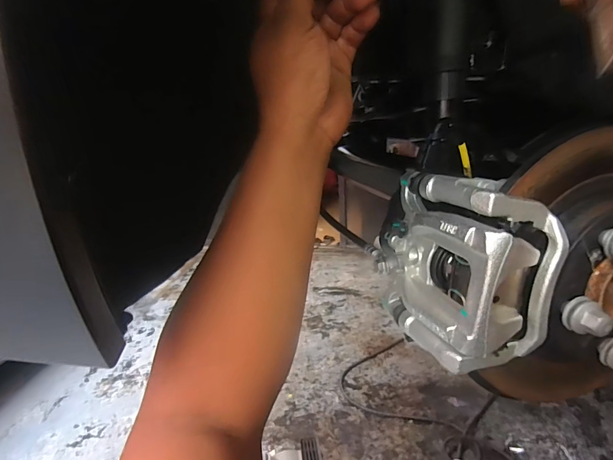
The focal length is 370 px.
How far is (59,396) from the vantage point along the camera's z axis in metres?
2.32

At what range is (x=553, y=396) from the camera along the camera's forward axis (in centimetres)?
37.3

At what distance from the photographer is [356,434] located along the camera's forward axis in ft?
6.37

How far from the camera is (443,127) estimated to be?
0.40 meters

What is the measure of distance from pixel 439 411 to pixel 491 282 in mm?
2143

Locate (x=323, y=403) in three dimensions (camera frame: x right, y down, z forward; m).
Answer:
(0.098, 0.994, 2.151)

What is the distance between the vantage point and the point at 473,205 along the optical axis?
281 mm

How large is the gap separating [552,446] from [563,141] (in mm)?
2116

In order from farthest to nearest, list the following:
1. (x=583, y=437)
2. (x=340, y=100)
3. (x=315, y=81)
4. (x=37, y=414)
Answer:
(x=37, y=414) → (x=583, y=437) → (x=340, y=100) → (x=315, y=81)

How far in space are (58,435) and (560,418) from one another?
2.64m

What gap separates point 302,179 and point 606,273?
0.26 meters

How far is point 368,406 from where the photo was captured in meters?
2.12

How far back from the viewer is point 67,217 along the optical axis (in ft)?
0.59

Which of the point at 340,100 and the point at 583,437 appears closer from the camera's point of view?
the point at 340,100

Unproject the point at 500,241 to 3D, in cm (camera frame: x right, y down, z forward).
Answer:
(13.5, 0.8, 26.3)

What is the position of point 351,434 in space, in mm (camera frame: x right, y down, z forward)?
(234, 1055, 1942)

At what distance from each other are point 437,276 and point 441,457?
73.78 inches

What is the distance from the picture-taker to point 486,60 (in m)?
0.57

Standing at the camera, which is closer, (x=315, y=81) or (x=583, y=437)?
(x=315, y=81)

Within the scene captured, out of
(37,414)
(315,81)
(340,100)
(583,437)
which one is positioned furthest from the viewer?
(37,414)

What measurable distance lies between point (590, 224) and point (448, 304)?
126 millimetres

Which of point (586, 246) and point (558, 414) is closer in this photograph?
point (586, 246)

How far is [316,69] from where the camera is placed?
0.851ft
